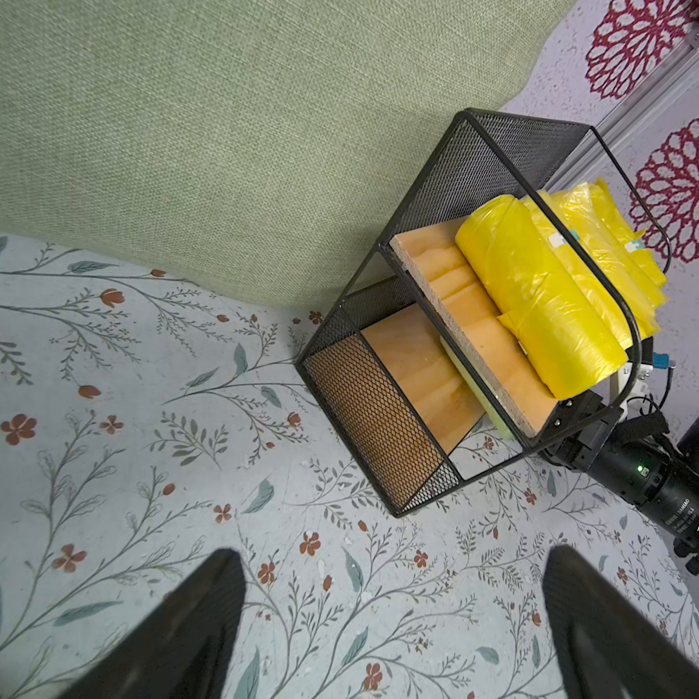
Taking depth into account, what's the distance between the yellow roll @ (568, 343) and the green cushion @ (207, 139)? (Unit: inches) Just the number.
9.4
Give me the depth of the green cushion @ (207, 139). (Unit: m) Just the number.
0.216
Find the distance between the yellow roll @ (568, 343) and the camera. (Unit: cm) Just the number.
24.5
